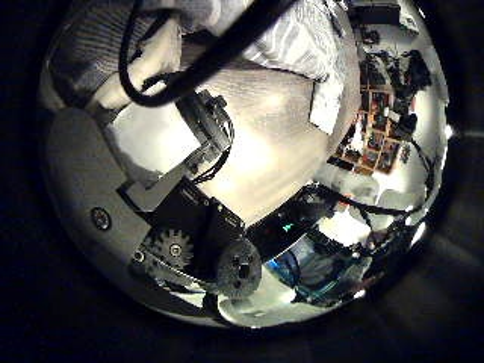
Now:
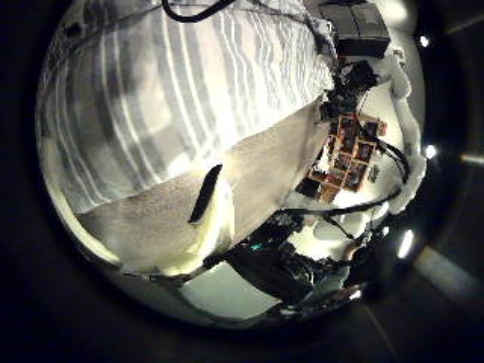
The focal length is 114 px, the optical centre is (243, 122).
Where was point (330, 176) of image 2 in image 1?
[363, 157]
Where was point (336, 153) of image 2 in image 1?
[369, 131]
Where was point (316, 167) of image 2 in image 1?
[350, 146]
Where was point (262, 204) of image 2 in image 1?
[293, 165]
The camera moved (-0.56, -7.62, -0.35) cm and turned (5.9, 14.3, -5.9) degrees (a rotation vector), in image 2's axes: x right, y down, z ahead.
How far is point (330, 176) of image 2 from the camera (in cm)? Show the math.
Same point in image 1: (363, 157)
Lens distortion: too large to triangulate
Depth ≈ 201.4 cm
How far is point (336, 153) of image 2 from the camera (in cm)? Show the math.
Same point in image 1: (369, 131)
Lens distortion: too large to triangulate
Depth ≈ 177.5 cm
